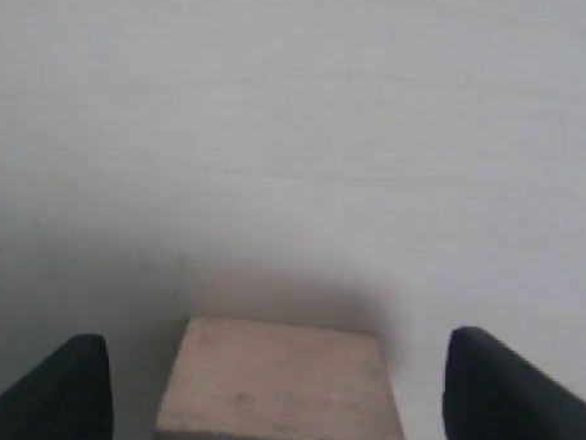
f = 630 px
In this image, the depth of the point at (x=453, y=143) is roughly five inches.
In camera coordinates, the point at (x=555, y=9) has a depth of five inches.
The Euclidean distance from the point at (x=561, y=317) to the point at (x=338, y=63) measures three inches.
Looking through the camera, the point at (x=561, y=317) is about five inches away.
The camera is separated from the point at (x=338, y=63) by five inches.
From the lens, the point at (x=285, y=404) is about four inches away.
